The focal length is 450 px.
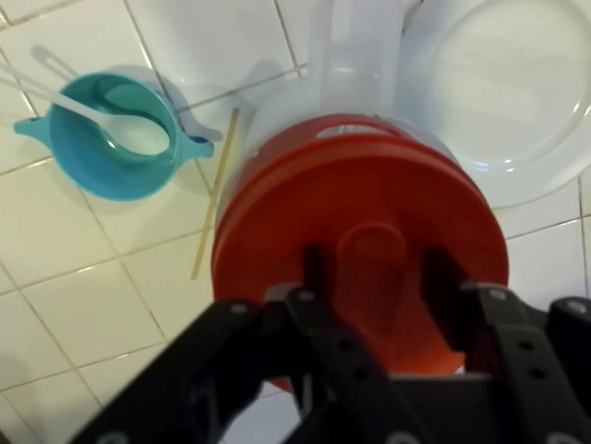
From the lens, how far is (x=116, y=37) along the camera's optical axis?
1.196ft

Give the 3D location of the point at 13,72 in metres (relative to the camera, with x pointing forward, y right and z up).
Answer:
(0.370, -0.231, 0.122)

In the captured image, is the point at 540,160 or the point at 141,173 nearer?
the point at 141,173

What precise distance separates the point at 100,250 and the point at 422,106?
1.081ft

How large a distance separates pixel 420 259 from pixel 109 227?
0.35m

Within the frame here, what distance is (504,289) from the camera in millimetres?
128

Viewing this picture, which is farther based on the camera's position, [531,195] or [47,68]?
[531,195]

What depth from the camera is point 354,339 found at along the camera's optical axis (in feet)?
0.33

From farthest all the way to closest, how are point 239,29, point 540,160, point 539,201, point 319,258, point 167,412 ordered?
1. point 539,201
2. point 540,160
3. point 239,29
4. point 319,258
5. point 167,412

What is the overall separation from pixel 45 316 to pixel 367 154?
1.465 ft

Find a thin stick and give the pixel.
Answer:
(215, 198)

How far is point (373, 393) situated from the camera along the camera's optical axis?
0.08 m

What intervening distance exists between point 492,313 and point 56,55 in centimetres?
38.6

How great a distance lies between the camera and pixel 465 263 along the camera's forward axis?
0.559 feet

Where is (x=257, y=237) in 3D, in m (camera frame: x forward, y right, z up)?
(0.160, -0.013, -0.006)

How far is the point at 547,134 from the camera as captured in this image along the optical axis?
40.3cm

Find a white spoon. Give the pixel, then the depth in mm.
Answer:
(136, 134), 375 mm

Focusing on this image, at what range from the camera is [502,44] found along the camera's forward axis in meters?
0.37

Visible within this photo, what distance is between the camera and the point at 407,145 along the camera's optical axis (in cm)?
16.1

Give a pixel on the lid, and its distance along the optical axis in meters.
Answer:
[295,204], 0.157 meters
